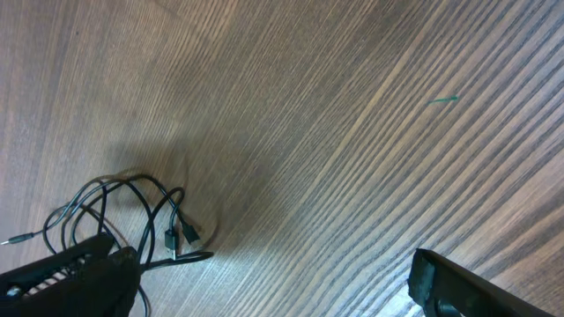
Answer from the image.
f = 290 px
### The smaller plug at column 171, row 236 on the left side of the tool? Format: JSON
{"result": true}

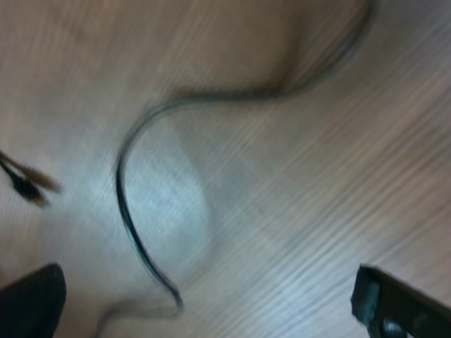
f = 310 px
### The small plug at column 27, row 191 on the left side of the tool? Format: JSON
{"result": true}

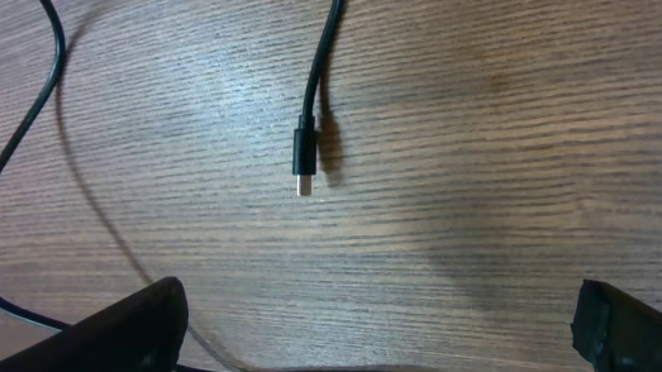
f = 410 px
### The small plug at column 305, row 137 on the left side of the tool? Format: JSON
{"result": true}

